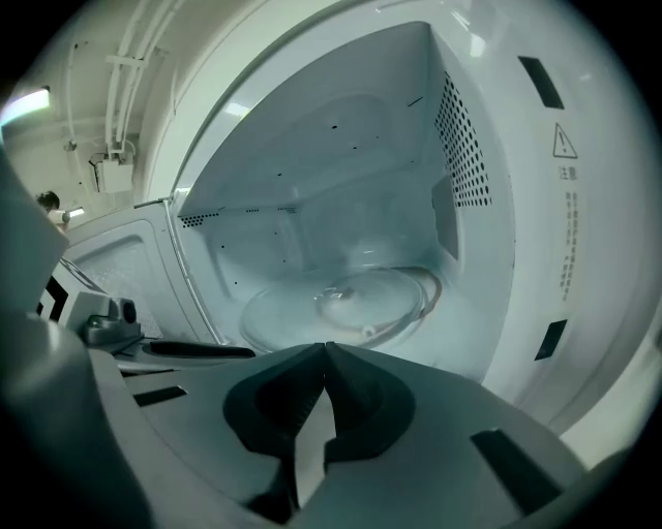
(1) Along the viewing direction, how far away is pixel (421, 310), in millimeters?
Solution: approximately 137 mm
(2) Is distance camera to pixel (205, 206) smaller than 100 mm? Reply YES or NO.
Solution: NO
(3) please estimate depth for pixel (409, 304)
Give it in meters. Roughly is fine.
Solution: approximately 0.15 m
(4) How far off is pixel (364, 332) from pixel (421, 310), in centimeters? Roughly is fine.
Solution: approximately 6 cm
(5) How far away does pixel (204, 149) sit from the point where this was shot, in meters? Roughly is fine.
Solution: approximately 0.09 m
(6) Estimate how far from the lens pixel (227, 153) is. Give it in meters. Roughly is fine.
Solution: approximately 0.10 m
